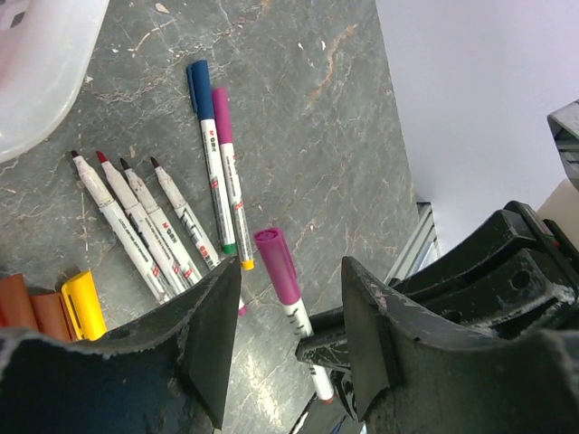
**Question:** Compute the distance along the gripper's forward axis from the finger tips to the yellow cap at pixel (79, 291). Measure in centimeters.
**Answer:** 0.6

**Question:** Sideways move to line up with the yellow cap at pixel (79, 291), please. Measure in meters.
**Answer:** 0.109 left

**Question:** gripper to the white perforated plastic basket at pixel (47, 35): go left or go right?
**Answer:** left

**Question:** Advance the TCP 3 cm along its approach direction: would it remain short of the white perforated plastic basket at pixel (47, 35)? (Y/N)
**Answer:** N

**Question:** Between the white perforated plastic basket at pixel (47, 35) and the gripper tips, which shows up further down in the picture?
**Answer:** the gripper tips

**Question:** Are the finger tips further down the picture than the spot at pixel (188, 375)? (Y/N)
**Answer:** N

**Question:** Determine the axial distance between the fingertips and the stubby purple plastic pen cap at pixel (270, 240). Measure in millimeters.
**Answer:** 6

